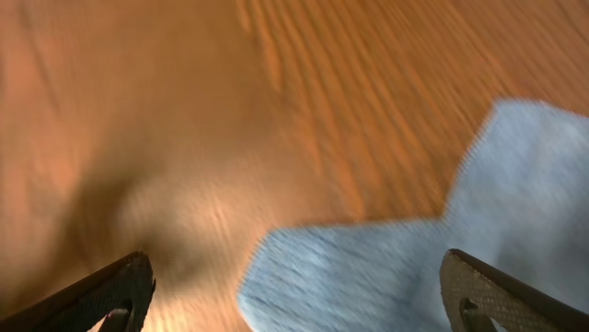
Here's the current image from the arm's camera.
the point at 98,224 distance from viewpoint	22.9cm.
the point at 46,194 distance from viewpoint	24.6cm.
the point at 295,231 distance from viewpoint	19.7cm.
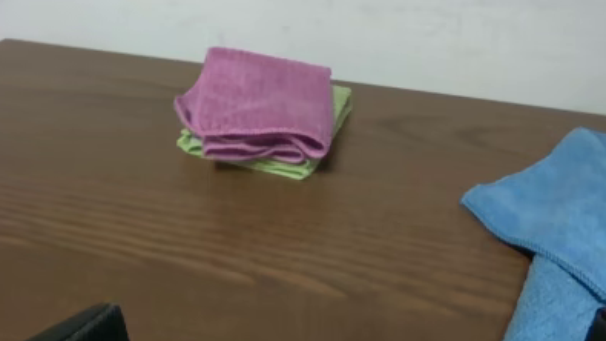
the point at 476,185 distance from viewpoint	43.1cm.
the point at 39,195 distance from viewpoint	41.4cm.
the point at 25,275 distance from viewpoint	34.1cm.
